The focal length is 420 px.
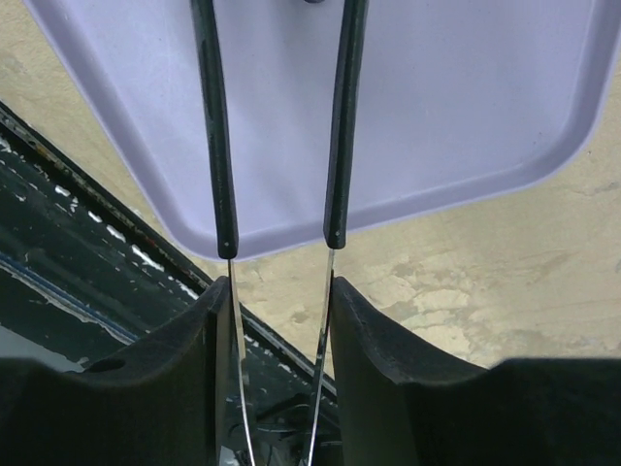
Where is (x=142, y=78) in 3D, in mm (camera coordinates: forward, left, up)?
(174, 71, 65)

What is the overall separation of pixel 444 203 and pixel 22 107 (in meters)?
0.211

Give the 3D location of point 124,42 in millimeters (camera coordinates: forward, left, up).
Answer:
(164, 74, 76)

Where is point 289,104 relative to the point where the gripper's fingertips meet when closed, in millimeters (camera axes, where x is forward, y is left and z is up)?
(43, -1, 76)

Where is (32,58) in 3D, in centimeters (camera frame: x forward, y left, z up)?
(16.4, 11.3, 7.1)

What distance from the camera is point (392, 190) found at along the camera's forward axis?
0.233 metres

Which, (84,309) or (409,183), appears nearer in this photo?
(409,183)

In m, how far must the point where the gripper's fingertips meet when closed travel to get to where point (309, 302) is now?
0.149

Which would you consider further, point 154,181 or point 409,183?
point 409,183

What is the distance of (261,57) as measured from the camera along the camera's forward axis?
0.579ft

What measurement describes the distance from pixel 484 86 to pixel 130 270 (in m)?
0.214

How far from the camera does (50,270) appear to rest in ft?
0.769

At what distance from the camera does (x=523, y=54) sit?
0.193 metres

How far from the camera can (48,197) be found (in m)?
0.204

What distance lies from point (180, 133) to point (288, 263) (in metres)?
0.108

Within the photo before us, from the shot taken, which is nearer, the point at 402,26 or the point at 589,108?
the point at 402,26

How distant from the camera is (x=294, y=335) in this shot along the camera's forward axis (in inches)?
12.53

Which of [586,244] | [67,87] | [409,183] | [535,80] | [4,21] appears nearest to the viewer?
[4,21]

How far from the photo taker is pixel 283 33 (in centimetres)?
17.2

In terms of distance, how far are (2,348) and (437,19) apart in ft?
1.052

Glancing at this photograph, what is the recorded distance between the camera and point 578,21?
7.34 inches

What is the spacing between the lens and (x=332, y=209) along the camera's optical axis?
0.431ft

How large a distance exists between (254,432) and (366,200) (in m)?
0.280

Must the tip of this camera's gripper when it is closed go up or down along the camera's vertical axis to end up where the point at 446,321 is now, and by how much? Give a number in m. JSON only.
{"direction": "down", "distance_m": 0.052}

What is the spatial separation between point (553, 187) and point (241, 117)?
0.186 meters

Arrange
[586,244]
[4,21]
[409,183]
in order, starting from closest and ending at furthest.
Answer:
[4,21]
[409,183]
[586,244]

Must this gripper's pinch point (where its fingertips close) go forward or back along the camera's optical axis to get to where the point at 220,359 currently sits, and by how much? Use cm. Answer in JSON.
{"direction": "back", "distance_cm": 4.4}
